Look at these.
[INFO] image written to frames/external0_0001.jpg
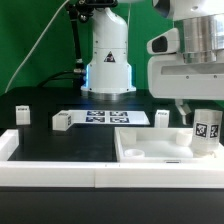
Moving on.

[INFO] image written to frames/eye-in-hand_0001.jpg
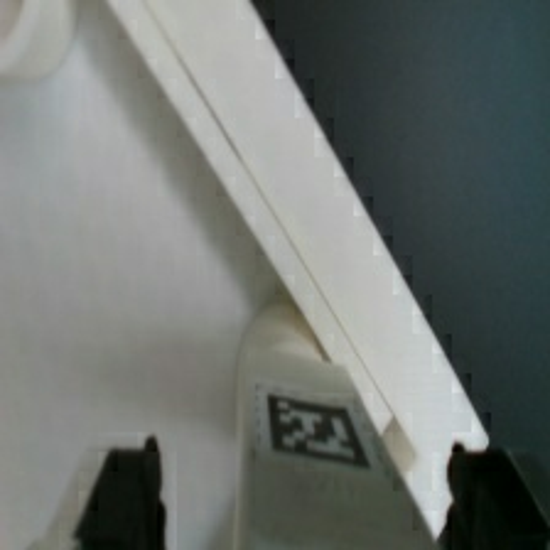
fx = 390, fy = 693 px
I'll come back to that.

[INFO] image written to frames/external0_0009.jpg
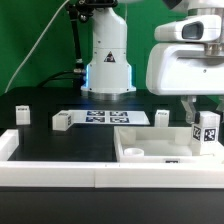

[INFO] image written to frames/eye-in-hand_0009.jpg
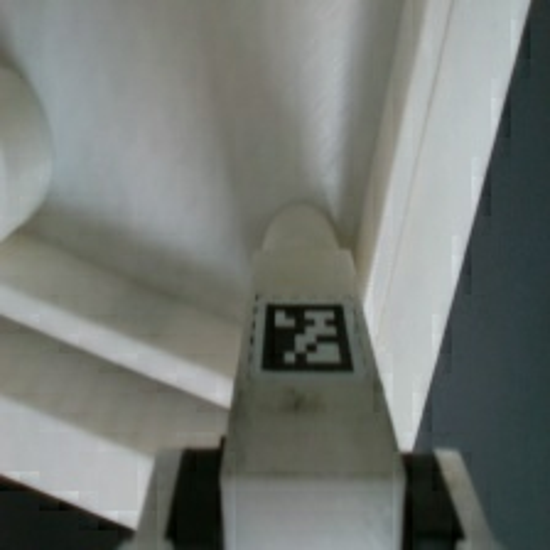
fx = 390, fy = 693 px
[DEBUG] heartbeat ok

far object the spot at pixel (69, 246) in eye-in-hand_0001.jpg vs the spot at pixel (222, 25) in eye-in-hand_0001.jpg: spot at pixel (69, 246) in eye-in-hand_0001.jpg
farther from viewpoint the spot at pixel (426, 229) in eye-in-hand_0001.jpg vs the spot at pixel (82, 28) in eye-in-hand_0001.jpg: spot at pixel (426, 229) in eye-in-hand_0001.jpg
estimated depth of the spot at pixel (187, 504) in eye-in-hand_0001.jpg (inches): 6.2
